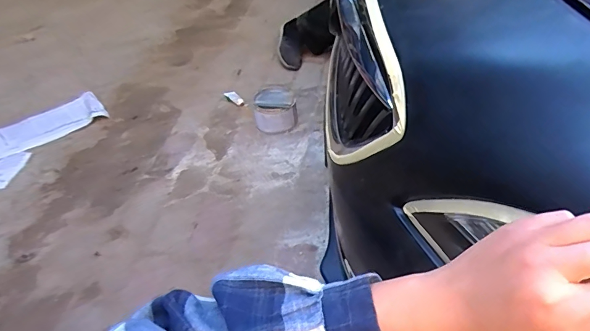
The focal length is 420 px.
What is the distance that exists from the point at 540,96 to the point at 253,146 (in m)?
1.189

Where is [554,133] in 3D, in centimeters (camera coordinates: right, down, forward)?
(20.4, -2.6, 31.4)

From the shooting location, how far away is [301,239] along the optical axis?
1.180 m

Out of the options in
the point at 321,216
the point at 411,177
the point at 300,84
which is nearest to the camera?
the point at 411,177

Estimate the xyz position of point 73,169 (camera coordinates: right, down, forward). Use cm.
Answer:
(-73.3, 1.6, 148.3)

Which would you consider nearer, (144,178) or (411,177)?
(411,177)

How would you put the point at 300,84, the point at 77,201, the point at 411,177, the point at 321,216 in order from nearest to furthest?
the point at 411,177, the point at 321,216, the point at 77,201, the point at 300,84

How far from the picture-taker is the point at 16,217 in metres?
1.333

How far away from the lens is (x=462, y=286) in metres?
0.275

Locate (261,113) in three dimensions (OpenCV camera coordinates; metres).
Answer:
(-0.109, -0.174, 1.437)

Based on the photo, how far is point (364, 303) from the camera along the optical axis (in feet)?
0.971

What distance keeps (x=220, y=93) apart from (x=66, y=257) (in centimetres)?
81.7

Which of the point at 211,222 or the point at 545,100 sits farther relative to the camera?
the point at 211,222

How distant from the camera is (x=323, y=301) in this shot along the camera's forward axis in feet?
1.020

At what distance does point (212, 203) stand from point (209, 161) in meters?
0.211

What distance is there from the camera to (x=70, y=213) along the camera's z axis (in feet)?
4.314

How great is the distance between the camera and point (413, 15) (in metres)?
0.467

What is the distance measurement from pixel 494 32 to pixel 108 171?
133.7cm

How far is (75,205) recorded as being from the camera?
4.377 ft

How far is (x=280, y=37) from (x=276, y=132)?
50.3 cm

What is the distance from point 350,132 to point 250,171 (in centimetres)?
77.3

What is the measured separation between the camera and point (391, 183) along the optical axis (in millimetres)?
490

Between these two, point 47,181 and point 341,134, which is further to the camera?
point 47,181
